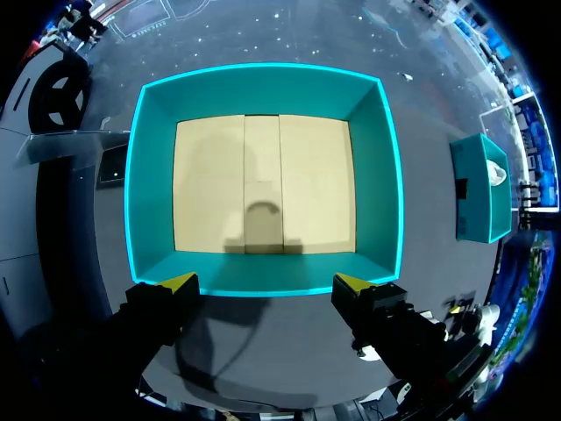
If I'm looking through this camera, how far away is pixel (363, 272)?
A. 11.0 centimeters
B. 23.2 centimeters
B
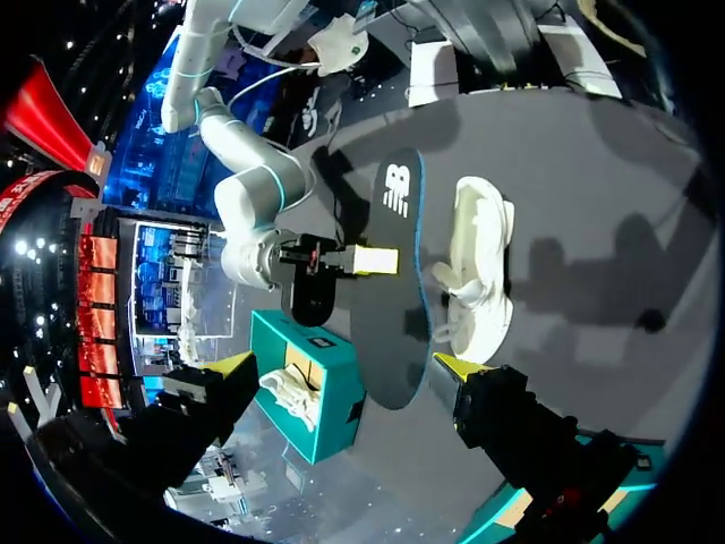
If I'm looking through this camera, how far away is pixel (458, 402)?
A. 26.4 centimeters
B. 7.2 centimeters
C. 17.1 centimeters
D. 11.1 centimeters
B
